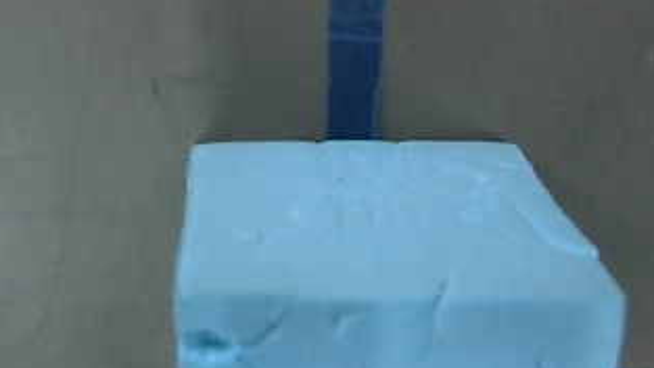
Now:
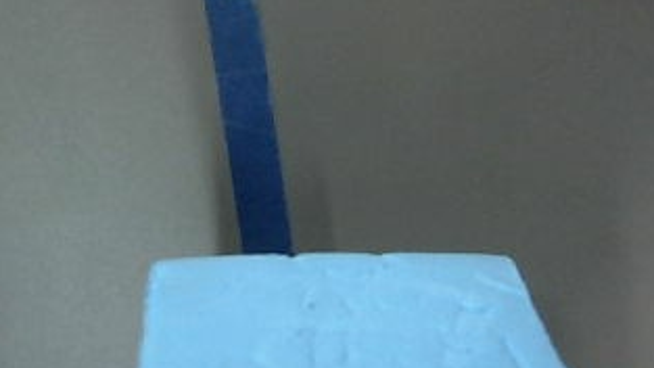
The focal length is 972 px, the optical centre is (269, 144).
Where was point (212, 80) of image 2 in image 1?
out of view
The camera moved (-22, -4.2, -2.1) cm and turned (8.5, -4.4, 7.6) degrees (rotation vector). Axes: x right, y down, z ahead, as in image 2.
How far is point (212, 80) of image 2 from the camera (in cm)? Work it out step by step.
Same point in image 1: out of view, so can't triangulate
Depth by eye ≈ 18.7 cm
